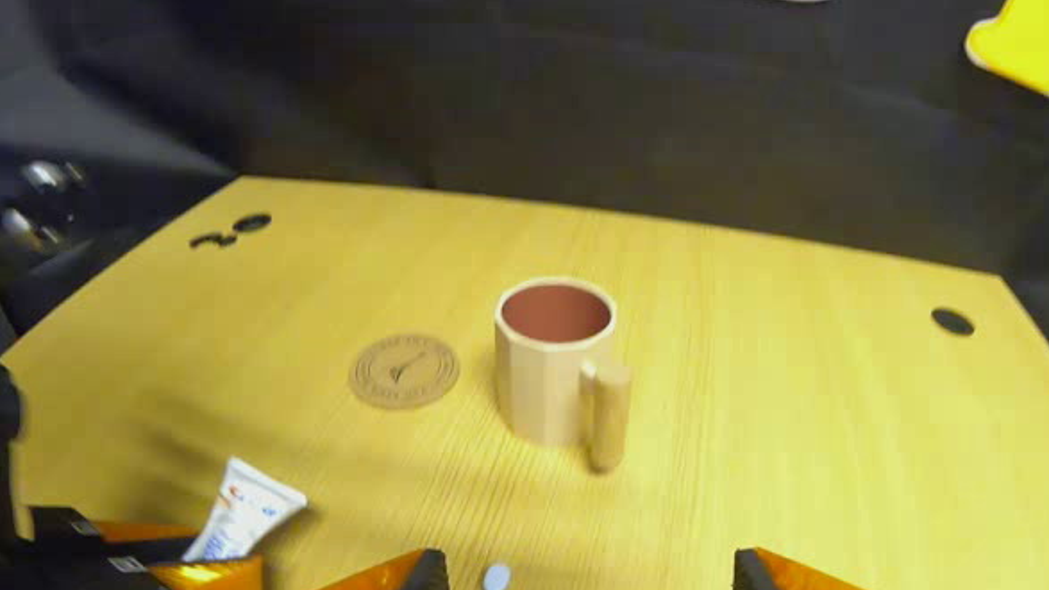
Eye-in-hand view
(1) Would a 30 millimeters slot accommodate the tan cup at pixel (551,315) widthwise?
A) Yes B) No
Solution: B) No
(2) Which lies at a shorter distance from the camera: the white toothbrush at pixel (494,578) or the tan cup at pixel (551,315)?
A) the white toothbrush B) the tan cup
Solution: A) the white toothbrush
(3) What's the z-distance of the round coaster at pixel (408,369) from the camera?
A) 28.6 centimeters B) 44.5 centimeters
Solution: B) 44.5 centimeters
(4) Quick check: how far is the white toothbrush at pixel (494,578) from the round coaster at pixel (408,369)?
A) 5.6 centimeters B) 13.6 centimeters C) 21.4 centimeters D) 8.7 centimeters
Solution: C) 21.4 centimeters
